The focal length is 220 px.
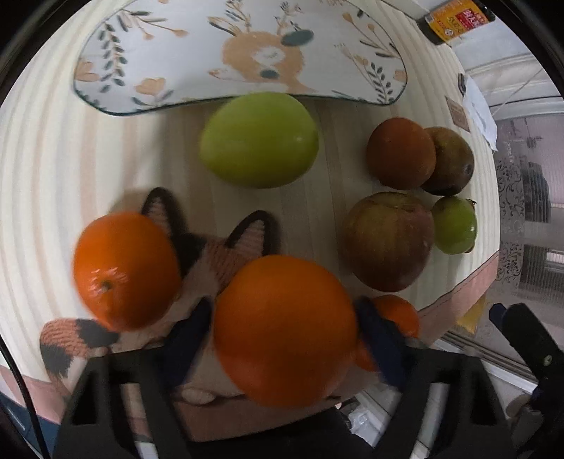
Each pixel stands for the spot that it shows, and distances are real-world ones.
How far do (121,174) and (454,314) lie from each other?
43.3 centimetres

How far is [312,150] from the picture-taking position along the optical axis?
0.353 ft

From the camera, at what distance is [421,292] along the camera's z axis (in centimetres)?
20.5

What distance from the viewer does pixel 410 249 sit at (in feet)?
0.357

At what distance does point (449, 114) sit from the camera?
0.206 m

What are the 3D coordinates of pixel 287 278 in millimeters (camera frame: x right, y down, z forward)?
(2, 16, 89)

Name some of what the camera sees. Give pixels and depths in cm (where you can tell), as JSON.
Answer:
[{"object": "brown-red apple", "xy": [387, 240], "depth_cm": 11.2}, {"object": "large orange", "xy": [282, 328], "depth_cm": 7.8}, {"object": "green apple", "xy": [259, 139], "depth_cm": 9.5}, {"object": "floral oval plate", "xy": [148, 53]}, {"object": "knitted cat toy", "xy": [215, 254], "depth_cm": 13.7}]

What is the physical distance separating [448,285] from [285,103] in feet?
0.957

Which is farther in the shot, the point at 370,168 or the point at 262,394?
the point at 370,168

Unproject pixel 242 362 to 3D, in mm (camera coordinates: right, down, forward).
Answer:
(-17, 50, 77)

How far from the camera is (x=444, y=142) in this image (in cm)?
12.8

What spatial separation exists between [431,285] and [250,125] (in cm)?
25.2

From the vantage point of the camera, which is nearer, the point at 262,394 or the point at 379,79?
the point at 262,394

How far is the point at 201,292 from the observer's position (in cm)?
13.6

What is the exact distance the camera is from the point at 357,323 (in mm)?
94

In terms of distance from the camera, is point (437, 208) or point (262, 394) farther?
point (437, 208)

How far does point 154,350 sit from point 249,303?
44mm

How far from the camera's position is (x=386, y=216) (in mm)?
113
